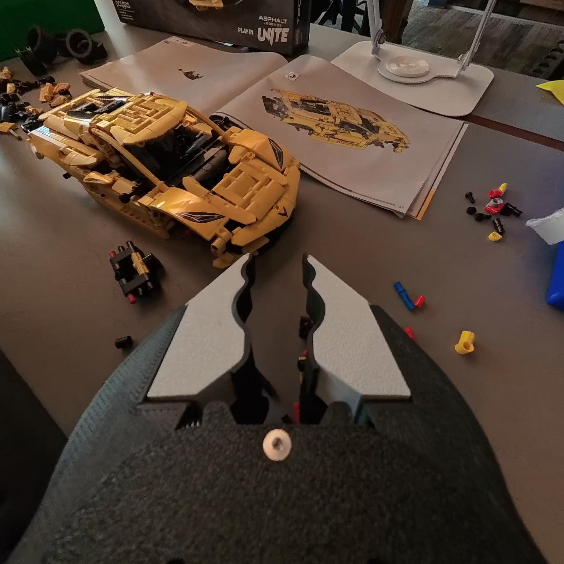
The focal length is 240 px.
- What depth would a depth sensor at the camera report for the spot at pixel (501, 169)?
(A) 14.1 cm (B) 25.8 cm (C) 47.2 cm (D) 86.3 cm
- B
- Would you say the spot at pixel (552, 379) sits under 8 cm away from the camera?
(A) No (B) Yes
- A
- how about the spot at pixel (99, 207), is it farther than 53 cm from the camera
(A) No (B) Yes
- A
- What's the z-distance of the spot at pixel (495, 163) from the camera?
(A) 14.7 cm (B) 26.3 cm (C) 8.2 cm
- B
